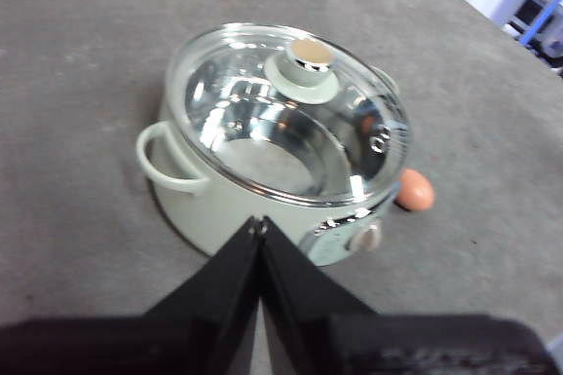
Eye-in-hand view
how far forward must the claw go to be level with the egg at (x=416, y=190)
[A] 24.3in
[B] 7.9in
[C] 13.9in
[C]
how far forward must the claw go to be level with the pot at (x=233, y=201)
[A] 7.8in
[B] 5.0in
[A]
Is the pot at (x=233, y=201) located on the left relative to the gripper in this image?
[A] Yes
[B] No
[A]
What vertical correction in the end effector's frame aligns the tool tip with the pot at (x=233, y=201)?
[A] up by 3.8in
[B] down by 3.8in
[B]
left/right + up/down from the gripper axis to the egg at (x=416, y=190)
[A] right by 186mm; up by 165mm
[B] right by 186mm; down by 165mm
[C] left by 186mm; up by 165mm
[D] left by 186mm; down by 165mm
[B]
